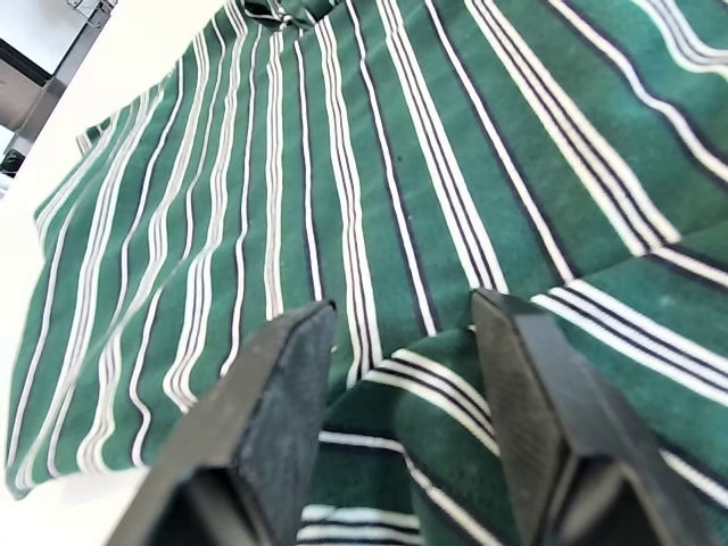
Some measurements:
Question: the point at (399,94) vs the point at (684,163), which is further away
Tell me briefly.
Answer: Looks like the point at (399,94).

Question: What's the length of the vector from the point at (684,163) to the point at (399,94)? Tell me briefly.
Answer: Approximately 4.3 inches.

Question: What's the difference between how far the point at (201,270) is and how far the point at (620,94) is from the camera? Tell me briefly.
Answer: Just about 2.3 inches.

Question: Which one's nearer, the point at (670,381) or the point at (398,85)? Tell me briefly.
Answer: Looks like the point at (670,381).

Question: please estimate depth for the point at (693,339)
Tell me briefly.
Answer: 2.8 inches, roughly.

